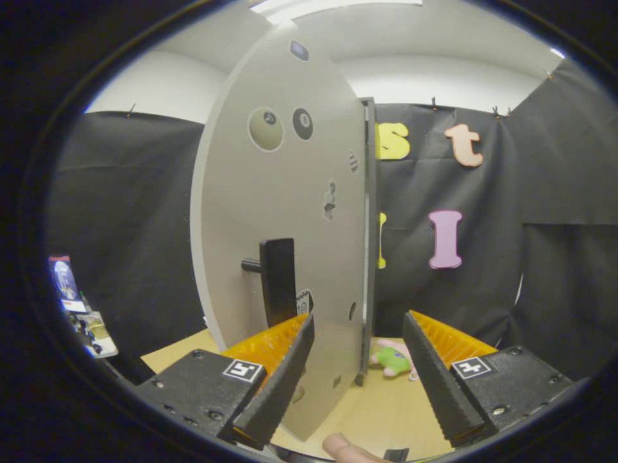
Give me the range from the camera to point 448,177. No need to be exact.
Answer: 79cm
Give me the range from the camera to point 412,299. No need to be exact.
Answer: 92cm
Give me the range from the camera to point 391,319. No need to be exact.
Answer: 97cm
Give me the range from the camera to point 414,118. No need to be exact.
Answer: 84cm
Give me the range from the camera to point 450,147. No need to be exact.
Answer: 76cm
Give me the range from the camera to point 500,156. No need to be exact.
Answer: 61cm
